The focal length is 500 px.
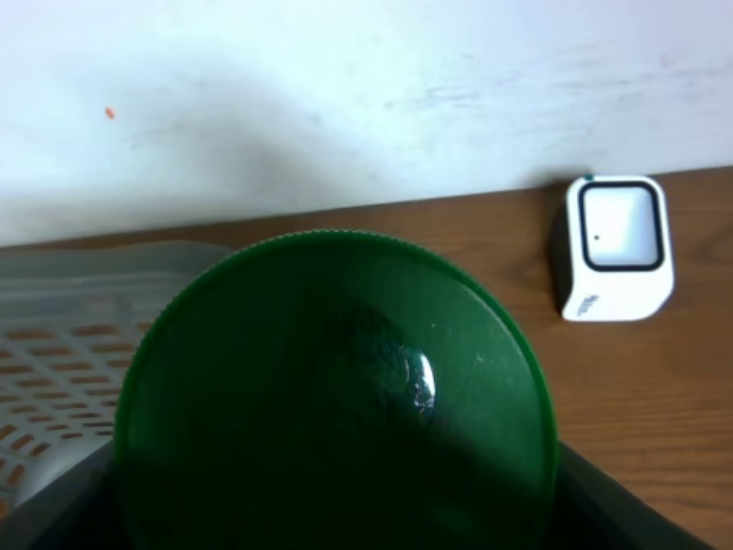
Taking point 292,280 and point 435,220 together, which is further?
point 435,220

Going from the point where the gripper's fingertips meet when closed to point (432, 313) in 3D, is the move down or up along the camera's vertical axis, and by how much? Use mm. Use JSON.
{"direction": "up", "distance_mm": 27}

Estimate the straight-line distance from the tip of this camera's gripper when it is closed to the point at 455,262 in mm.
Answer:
475

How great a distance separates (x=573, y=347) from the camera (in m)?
0.513

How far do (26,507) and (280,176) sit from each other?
0.473 m

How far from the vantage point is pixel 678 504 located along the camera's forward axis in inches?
17.48

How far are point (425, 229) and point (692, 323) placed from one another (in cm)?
28.9

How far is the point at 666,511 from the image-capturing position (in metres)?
0.442

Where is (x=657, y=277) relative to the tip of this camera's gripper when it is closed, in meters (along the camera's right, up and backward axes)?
(0.269, 0.031, -0.368)

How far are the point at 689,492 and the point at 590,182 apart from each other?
0.953 feet

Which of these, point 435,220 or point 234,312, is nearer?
point 234,312

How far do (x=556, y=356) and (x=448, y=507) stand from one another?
47.0 centimetres

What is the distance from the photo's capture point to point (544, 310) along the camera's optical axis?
20.75 inches

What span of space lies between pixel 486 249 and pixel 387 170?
0.146 metres

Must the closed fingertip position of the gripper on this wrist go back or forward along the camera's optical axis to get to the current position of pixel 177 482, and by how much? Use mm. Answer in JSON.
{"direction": "back", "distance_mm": 24}

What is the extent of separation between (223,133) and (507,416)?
42.9cm

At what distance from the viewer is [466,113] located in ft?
1.498

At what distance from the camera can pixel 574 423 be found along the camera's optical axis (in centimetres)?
48.1

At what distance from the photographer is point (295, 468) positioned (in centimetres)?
7.3

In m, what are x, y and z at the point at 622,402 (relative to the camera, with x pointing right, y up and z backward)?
(0.244, -0.122, -0.492)

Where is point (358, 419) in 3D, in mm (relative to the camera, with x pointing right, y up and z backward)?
(-1, -22, -74)

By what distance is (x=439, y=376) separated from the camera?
0.075 meters

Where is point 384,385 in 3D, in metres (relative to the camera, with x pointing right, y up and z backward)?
(0.002, -0.017, -0.075)

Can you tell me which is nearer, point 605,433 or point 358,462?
point 358,462

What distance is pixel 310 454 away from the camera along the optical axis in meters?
0.073
